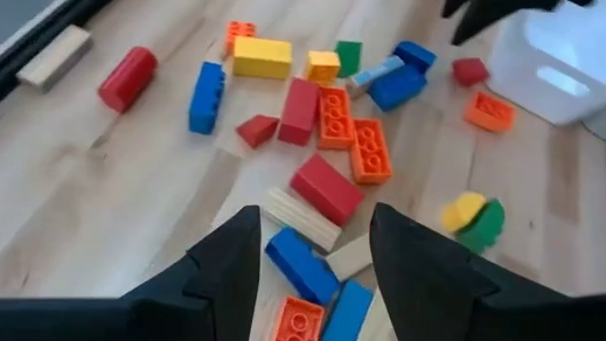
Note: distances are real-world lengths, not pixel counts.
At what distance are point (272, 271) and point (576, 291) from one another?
0.308 meters

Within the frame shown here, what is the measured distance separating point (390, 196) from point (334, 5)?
27.5 centimetres

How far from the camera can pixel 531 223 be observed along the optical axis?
0.419 metres

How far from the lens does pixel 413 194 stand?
398mm

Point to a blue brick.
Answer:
[299,266]

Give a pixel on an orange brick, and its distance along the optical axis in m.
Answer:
(293, 331), 0.294 m

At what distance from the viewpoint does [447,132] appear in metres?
0.448

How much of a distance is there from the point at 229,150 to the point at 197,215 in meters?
0.073

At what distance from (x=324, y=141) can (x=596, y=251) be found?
31.7cm

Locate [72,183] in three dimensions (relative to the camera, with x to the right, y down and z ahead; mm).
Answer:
(-199, 12, 314)

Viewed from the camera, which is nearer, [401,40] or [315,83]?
[315,83]

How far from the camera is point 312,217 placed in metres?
0.340

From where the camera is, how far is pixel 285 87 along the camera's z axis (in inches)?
16.53

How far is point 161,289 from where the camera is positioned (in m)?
0.060

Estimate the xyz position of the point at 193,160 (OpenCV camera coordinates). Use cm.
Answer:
(-10.4, -0.9, 35.2)

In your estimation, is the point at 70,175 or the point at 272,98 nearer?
the point at 70,175

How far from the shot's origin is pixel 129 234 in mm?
309

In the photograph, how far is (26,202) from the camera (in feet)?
0.976

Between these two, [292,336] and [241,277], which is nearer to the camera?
[241,277]
